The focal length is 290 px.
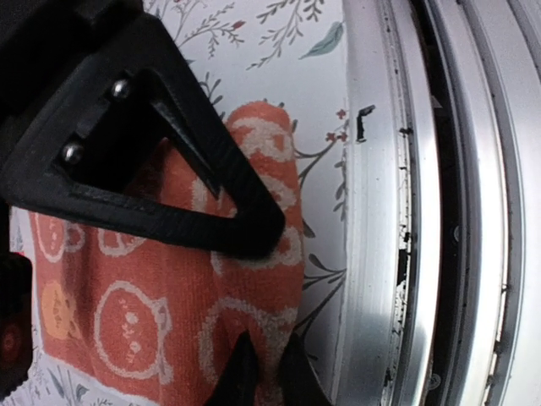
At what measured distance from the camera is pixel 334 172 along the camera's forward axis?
0.106 meters

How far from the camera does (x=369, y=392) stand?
95 mm

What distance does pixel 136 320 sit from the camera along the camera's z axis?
0.385 feet

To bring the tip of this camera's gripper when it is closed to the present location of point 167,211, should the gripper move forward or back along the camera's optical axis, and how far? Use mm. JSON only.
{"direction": "back", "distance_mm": 20}

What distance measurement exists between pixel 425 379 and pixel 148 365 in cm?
12.4

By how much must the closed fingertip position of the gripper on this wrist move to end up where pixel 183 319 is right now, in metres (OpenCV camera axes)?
(-0.032, -0.008, 0.003)

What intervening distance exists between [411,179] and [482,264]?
0.046 m

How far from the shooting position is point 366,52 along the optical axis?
115 mm

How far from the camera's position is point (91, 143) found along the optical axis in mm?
65

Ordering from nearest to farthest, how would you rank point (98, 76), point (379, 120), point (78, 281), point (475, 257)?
point (98, 76), point (475, 257), point (379, 120), point (78, 281)

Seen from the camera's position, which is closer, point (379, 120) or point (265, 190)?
point (265, 190)

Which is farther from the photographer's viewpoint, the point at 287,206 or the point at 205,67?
the point at 205,67

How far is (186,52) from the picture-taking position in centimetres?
15.4

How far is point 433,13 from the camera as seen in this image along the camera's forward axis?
0.108 meters

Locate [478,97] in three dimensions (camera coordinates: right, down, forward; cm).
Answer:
(8.3, -4.0, 8.8)

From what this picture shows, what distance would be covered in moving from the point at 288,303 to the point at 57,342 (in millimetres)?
170

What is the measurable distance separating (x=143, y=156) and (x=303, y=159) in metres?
0.061

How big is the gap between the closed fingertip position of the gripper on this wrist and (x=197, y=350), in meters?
0.027

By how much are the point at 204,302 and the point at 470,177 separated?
4.32 inches

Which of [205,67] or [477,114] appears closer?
[477,114]

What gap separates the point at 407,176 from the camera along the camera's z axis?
0.111 meters

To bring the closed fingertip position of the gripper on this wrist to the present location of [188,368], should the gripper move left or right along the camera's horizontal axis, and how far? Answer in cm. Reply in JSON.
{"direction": "left", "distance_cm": 3.0}

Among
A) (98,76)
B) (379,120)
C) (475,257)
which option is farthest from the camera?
(379,120)

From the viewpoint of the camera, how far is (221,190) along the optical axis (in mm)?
93

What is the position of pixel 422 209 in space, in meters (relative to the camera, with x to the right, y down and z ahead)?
(0.064, 0.004, 0.107)

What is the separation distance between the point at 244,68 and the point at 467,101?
0.337 feet

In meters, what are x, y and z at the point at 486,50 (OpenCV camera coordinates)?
(0.094, -0.064, 0.088)
